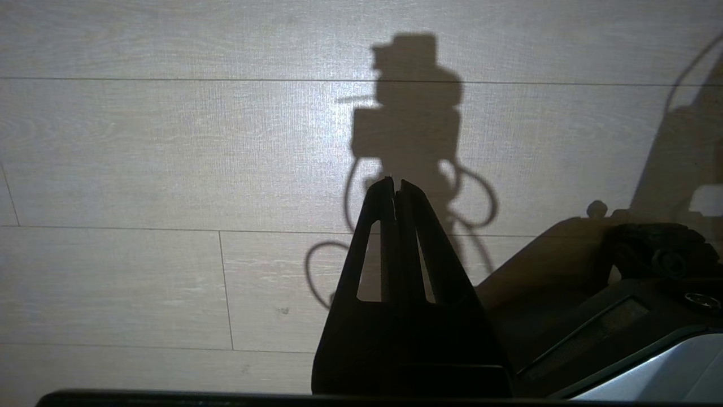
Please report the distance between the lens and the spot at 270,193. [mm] Approx. 486 mm.
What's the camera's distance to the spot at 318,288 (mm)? Approx. 525 mm.
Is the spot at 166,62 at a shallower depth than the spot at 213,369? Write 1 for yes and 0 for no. 1
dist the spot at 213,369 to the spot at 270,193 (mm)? Approx. 307 mm.
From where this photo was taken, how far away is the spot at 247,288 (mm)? Approx. 528 mm.
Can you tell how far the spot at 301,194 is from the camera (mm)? Approx. 485 mm.
